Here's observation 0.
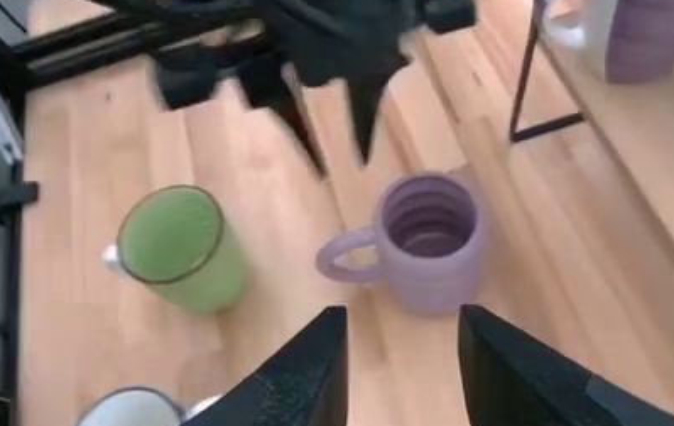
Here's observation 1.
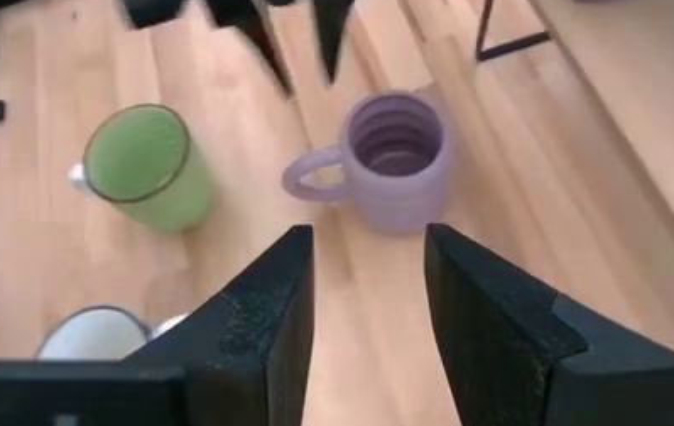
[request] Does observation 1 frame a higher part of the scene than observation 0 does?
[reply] no
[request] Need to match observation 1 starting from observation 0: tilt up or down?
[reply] down
